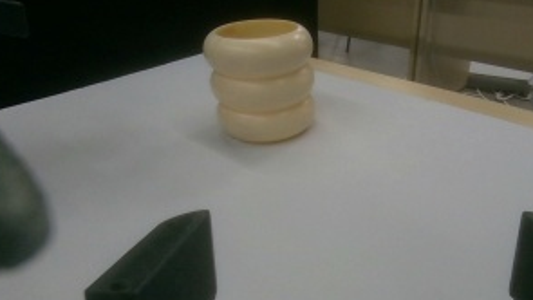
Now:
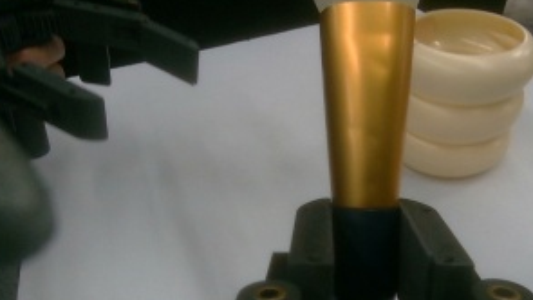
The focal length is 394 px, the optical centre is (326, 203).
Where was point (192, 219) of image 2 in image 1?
[55, 214]
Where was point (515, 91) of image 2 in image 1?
[303, 62]
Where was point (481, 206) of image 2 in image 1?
[305, 153]
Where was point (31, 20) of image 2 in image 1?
out of view
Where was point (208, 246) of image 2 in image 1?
[76, 227]
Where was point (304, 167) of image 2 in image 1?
[157, 159]
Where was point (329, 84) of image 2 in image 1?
moved
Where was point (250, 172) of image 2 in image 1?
[106, 172]
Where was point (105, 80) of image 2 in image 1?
out of view
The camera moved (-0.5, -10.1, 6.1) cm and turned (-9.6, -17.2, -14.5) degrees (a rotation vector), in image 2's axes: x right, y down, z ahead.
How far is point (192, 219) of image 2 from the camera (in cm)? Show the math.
In image 1: (55, 214)
Lens distortion: small
Without the rotation = (55, 214) rotated by (9.6, 17.2, 14.5) degrees = (211, 104)
Shift in y = 104 − 219 = -115 px
Pixels from centre = 104 − 203 = -99 px
Depth = (focal length × move down − pixels from centre × move ahead) / shift = (394 × (-10.1) − (-99) × 6.1) / (-115) = (-3979.4 − (-603.9)) / (-115) = -3375.5 / (-115) = 29.4 cm
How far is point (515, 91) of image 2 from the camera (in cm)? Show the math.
In image 1: (303, 62)
Lens distortion: small
Without the rotation = (303, 62) rotated by (9.6, 17.2, 14.5) degrees = (476, -12)
Shift in y = -12 − 91 = -103 px
Pixels from centre = -12 − 203 = -215 px
Depth = (focal length × move down − pixels from centre × move ahead) / shift = (394 × (-10.1) − (-215) × 6.1) / (-103) = (-3979.4 − (-1311.5)) / (-103) = -2667.9 / (-103) = 25.9 cm
